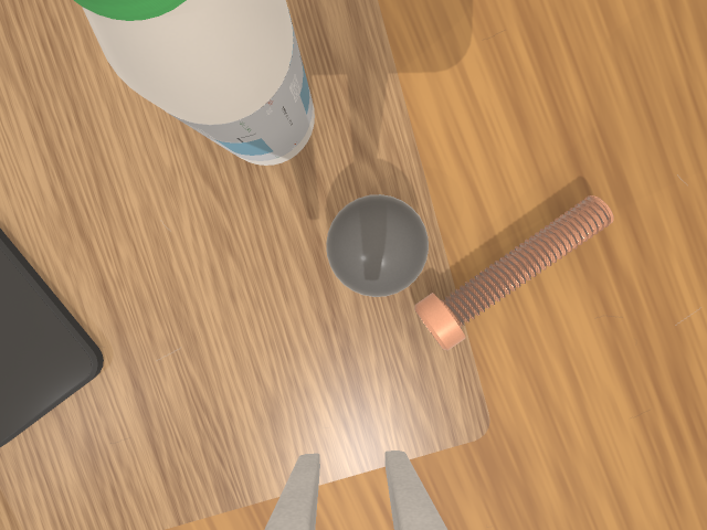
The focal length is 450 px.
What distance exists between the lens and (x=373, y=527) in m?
0.22

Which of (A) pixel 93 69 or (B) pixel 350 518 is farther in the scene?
(B) pixel 350 518

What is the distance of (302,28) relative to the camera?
199mm

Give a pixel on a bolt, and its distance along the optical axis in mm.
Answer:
(513, 271), 193 mm

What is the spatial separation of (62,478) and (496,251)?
23.7cm

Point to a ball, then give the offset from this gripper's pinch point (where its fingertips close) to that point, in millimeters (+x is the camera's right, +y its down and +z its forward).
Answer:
(377,245), offset (9, -57, 53)

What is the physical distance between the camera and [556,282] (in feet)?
0.70

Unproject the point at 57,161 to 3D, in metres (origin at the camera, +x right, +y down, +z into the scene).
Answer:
(-0.134, -0.047, 0.202)

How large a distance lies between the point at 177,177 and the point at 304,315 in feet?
0.28

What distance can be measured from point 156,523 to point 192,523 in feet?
0.06

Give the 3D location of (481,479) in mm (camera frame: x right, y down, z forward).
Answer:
(63, 107, 221)

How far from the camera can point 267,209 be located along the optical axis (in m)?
0.21

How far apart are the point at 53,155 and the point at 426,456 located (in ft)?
0.74

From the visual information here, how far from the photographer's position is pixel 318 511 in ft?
0.72

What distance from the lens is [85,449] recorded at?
0.21m

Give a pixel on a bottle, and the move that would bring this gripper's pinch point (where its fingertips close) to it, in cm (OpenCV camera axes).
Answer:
(213, 69), offset (-2.9, -9.1, -1.9)

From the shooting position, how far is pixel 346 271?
0.17 meters

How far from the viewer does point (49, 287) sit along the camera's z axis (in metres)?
0.21
